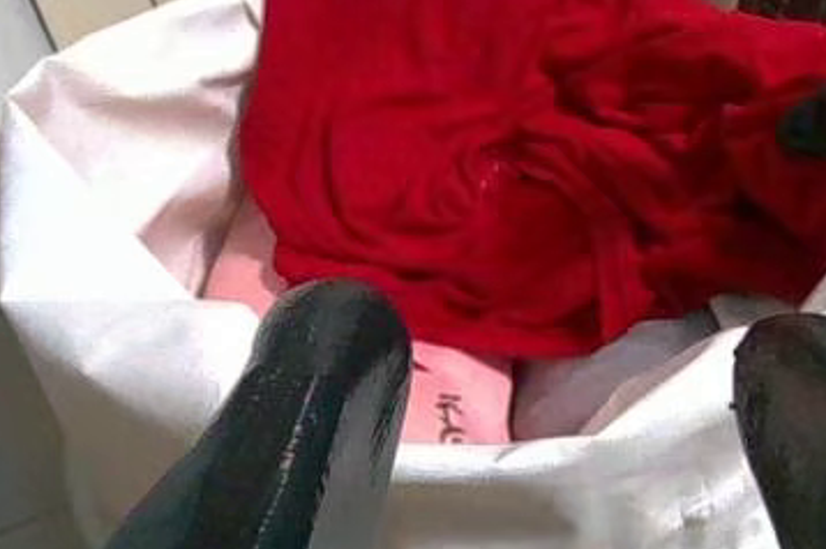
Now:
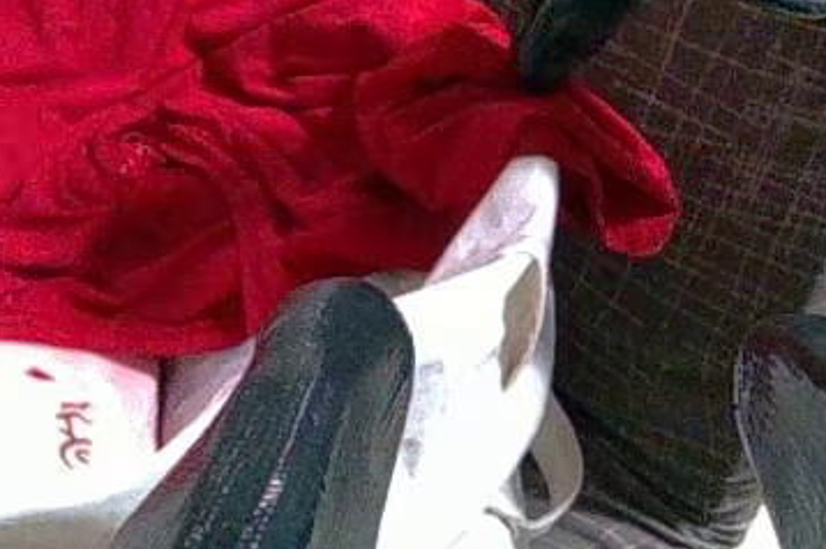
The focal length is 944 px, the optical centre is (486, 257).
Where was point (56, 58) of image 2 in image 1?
[430, 83]
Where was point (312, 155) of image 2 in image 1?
[670, 177]
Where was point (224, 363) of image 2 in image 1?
[577, 370]
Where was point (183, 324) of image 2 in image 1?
[541, 329]
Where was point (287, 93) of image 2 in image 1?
[637, 117]
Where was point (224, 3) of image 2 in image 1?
[580, 31]
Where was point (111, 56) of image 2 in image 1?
[476, 79]
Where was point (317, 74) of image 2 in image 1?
[670, 101]
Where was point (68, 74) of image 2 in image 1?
[438, 97]
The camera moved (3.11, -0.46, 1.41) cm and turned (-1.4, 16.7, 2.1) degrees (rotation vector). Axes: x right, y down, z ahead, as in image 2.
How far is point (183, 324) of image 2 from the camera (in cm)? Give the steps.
Match in image 1: (541, 329)
Lens distortion: small
Corrected for the turn = (541, 329) rotated by (1.4, -16.7, -2.1) degrees = (264, 310)
Parallax in x = 264 - 183 = 81 px
Pixels from centre = 264 - 486 = -222 px
Depth = (focal length * move right - pixels from centre * move ahead) / parallax = (944 * 3.11 - (-222) * 1.41) / 81 = (2935.84 - (-313.02)) / 81 = 3248.86 / 81 = 40.1 cm
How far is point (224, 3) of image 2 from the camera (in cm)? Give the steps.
Match in image 1: (580, 31)
Lens distortion: small
Corrected for the turn = (580, 31) rotated by (1.4, -16.7, -2.1) degrees = (293, 4)
Parallax in x = 293 - 224 = 69 px
Pixels from centre = 293 - 486 = -193 px
Depth = (focal length * move right - pixels from centre * move ahead) / parallax = (944 * 3.11 - (-193) * 1.41) / 69 = (2935.84 - (-272.13)) / 69 = 3207.97 / 69 = 46.5 cm
